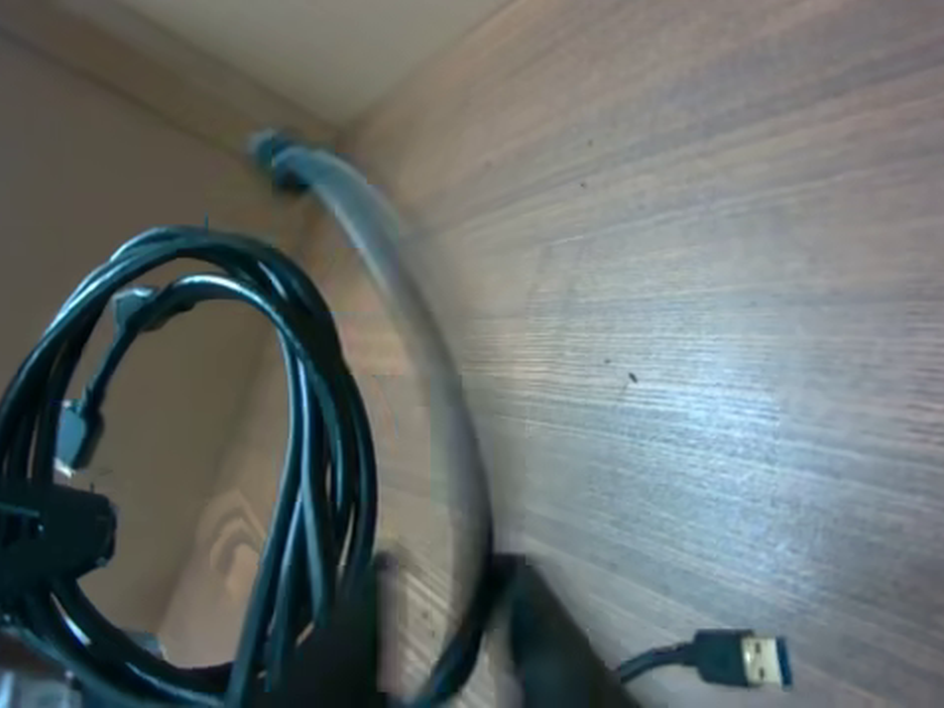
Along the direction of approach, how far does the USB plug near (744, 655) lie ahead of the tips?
Around 9.9 centimetres to go.
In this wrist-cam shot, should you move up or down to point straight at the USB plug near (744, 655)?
Needs to go down.
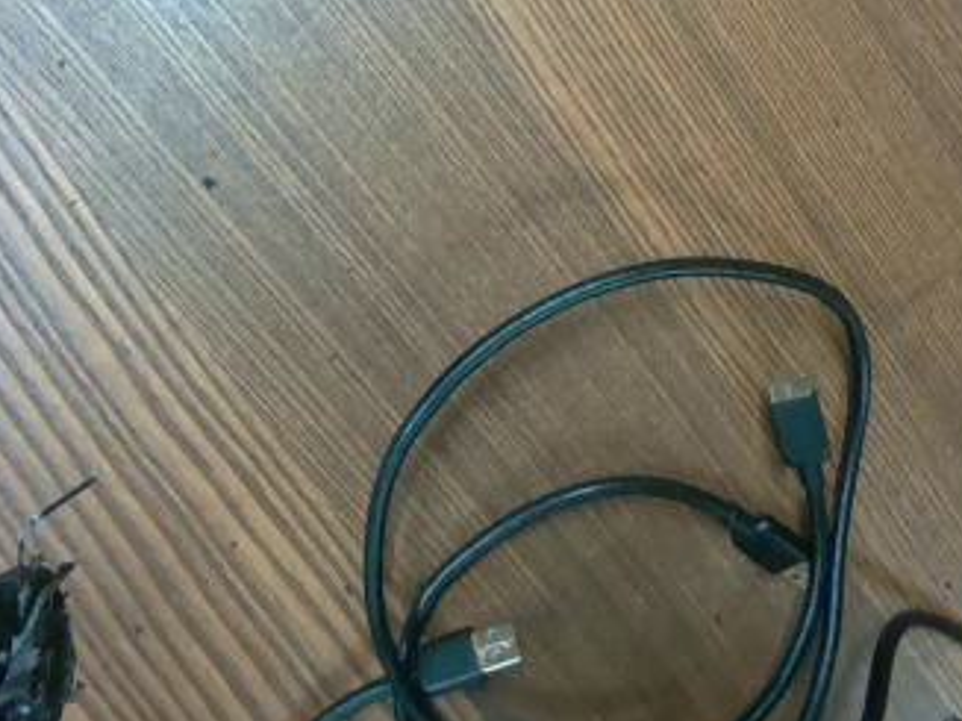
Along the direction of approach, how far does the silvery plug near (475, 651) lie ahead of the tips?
Around 14.1 centimetres to go.
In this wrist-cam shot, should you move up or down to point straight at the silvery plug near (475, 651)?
Needs to go down.
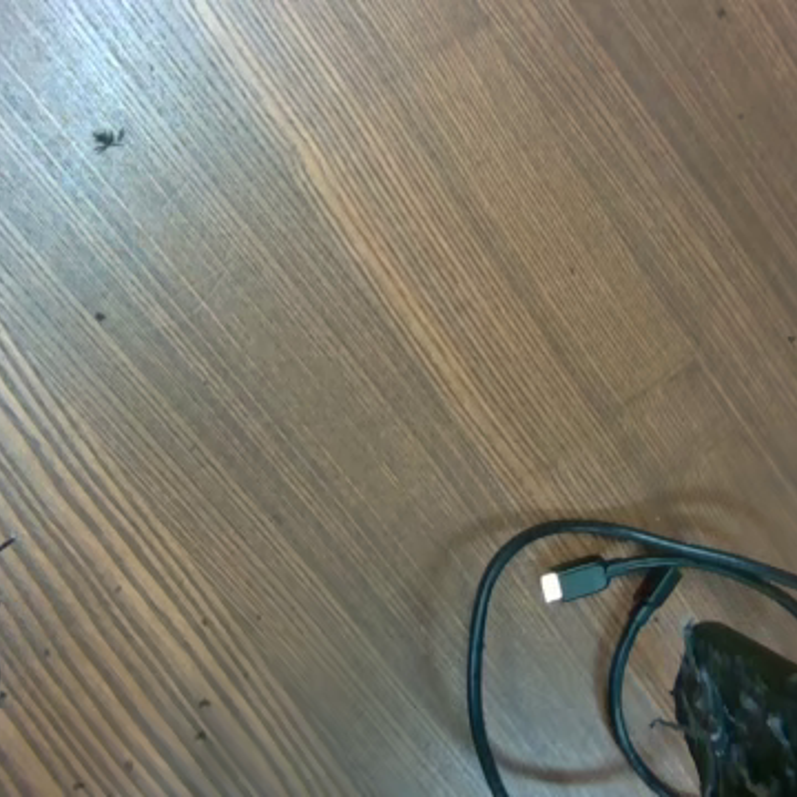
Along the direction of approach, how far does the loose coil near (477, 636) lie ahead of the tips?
Around 15.5 centimetres to go.
